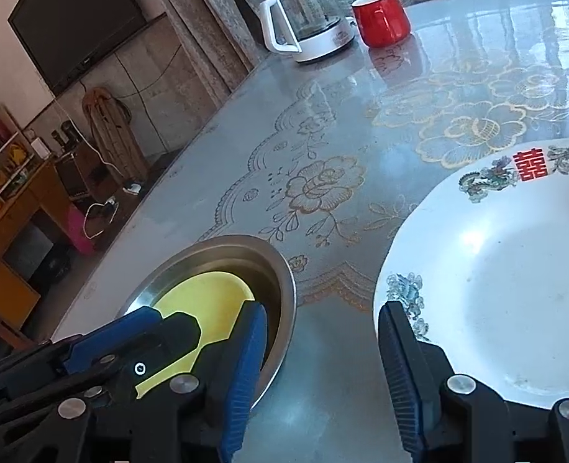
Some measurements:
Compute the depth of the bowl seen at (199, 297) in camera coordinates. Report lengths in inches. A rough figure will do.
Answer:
12 inches
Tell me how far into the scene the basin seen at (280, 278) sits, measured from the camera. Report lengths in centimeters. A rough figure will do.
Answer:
24 centimeters
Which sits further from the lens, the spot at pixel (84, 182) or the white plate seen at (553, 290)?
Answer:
the spot at pixel (84, 182)
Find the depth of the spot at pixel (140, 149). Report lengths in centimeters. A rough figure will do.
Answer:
186 centimeters
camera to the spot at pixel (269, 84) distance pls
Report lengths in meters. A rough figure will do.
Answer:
0.71 meters
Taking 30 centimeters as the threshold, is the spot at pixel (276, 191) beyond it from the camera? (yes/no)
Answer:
yes
